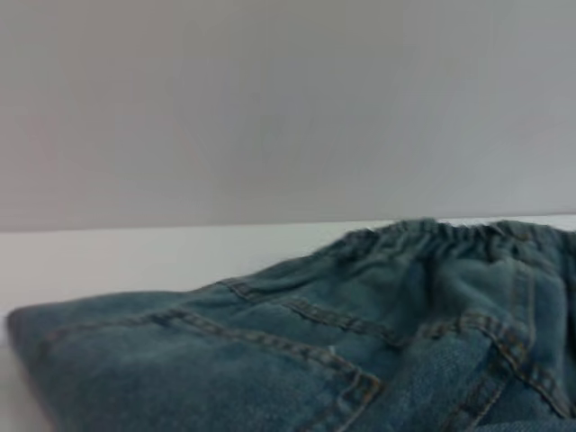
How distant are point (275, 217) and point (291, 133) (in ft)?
0.23

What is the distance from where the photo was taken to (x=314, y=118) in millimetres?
379

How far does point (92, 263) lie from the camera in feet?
1.13

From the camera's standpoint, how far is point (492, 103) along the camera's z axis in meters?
0.43

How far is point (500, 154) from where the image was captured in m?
0.46

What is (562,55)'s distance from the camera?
1.382ft

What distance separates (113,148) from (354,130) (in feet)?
0.55

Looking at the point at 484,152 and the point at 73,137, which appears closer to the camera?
the point at 73,137

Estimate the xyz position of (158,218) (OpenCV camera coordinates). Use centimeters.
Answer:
(-8.6, -0.1, 38.5)

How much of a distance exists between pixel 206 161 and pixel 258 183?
4.4 cm

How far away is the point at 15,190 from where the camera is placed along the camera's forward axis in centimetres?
33.8

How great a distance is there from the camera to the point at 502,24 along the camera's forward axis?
387 mm

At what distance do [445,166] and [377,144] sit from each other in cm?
7.2

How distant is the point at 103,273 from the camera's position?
1.114ft

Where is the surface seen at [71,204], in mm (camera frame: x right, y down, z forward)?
(-136, -9, 356)

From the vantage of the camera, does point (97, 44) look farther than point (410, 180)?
No
